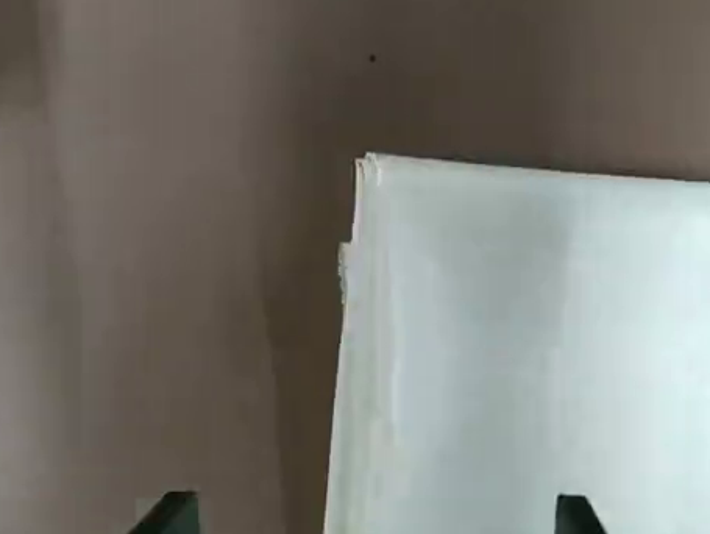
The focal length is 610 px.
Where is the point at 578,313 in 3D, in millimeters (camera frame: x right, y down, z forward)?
(121, 25, 317)

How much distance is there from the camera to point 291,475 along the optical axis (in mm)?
298

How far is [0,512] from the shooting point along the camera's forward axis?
0.876 feet

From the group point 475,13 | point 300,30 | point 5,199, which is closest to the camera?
point 5,199

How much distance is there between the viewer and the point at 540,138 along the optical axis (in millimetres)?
321

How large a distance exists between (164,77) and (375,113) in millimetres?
95

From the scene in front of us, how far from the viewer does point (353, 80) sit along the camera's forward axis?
0.294m

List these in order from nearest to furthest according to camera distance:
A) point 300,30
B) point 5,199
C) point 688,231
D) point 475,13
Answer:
point 5,199 → point 300,30 → point 475,13 → point 688,231

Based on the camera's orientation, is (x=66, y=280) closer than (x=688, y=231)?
Yes

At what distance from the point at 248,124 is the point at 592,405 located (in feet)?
0.762

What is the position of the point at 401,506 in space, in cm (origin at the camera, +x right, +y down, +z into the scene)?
(2.4, 12.2, 29.9)

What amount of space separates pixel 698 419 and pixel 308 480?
238 mm

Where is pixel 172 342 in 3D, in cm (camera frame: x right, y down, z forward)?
(-8.2, 3.5, 28.1)

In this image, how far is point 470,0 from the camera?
0.306 m

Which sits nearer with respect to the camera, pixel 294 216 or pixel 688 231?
pixel 294 216

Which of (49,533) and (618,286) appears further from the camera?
(618,286)

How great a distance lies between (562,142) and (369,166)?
11.2 centimetres

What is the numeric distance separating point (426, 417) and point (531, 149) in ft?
0.498

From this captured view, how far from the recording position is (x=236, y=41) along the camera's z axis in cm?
28.0

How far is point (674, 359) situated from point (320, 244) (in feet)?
0.719

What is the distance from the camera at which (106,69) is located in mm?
268

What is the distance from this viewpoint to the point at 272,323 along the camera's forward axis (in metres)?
0.292

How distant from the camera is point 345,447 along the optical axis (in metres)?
0.294
